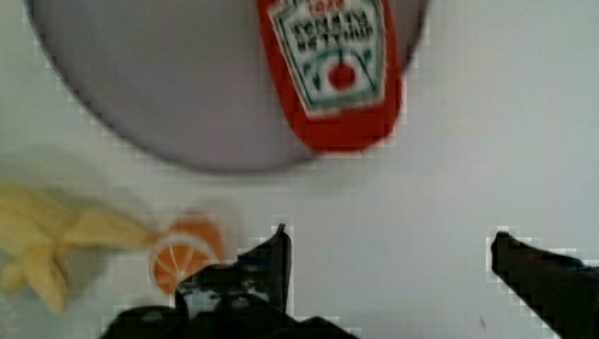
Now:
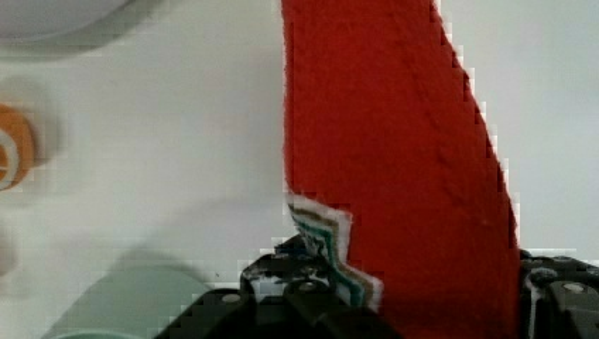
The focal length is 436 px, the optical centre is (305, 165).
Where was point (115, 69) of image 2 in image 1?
out of view
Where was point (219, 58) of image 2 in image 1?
out of view
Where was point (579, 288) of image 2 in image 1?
on the gripper
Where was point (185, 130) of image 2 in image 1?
out of view
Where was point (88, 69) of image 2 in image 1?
out of view
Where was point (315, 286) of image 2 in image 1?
on the gripper
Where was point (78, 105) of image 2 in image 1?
out of view
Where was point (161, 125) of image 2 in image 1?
out of view
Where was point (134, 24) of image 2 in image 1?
out of view
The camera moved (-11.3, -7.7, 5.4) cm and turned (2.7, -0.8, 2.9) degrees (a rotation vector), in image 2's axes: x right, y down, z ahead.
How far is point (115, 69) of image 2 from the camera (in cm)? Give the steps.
Match in image 1: out of view, so can't triangulate
Depth by eye ≈ 28.2 cm
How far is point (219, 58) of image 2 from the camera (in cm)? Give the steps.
Match in image 1: out of view, so can't triangulate
Depth by eye ≈ 28.0 cm
